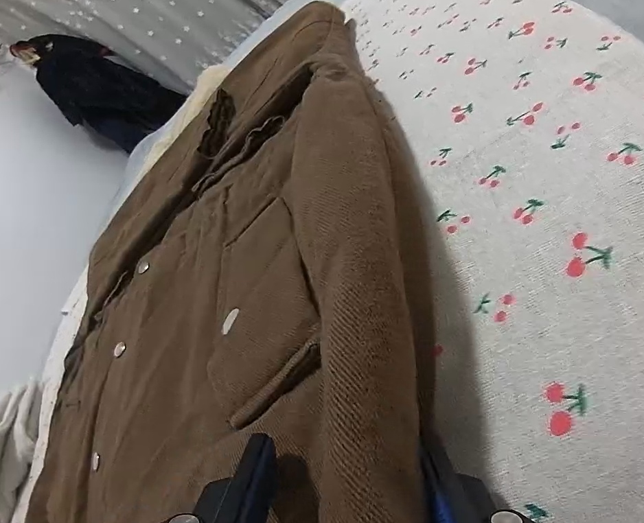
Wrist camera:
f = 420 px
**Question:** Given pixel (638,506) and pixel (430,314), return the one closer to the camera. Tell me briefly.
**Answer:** It looks like pixel (638,506) is nearer.

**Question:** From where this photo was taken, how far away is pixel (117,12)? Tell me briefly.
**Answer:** Close to 2.063 m.

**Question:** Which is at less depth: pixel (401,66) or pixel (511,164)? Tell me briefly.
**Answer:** The closer one is pixel (511,164).

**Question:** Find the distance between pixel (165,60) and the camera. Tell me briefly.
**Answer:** 2.326 m from the camera.

